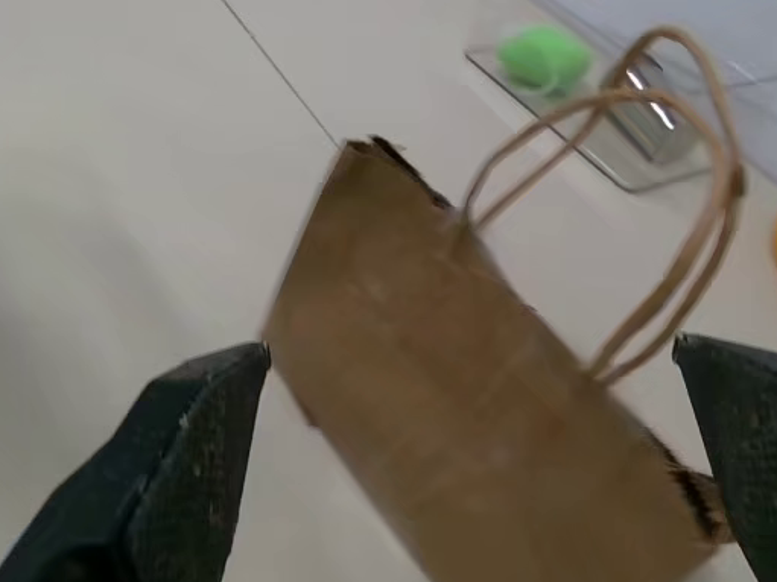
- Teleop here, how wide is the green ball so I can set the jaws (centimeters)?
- 7.9 centimetres
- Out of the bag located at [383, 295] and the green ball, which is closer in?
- the bag
